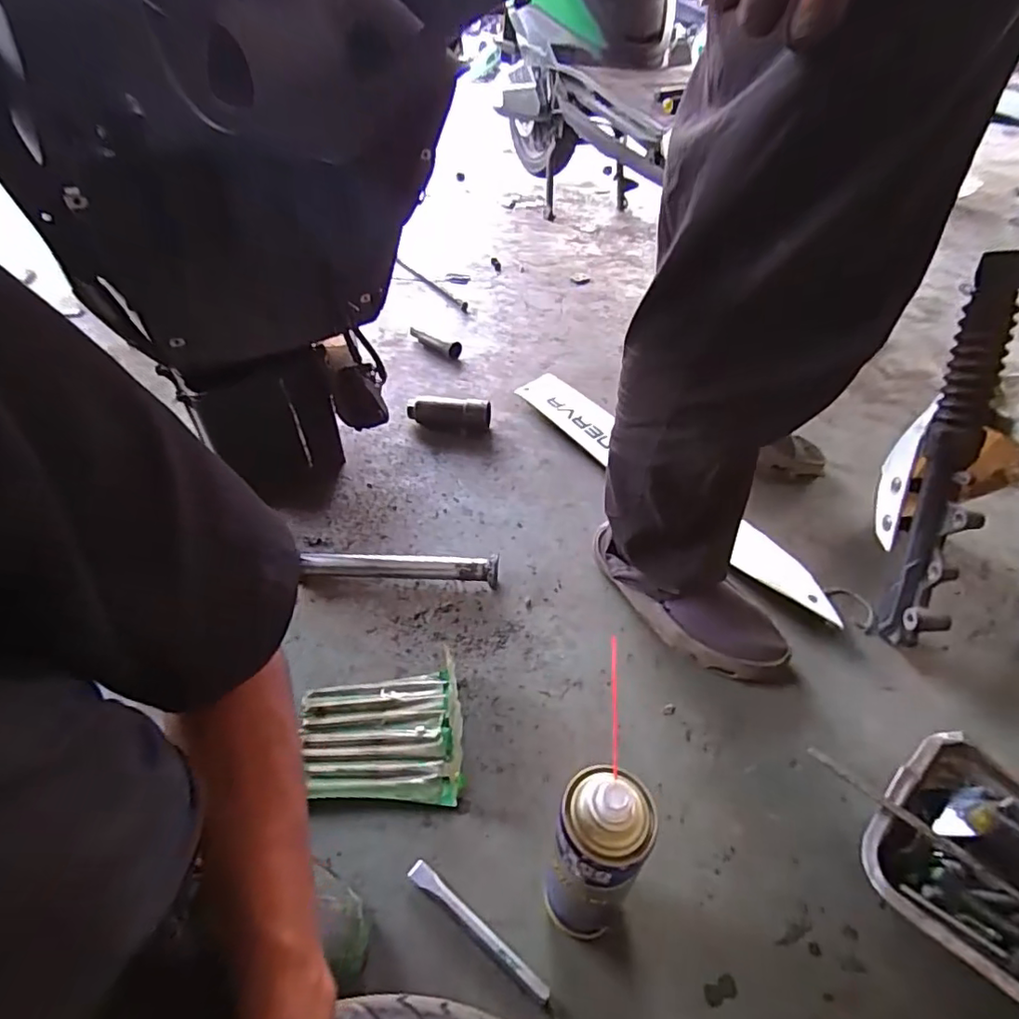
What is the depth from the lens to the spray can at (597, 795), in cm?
43.9
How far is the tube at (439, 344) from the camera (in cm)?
125.3
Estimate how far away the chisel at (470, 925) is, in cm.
49.4
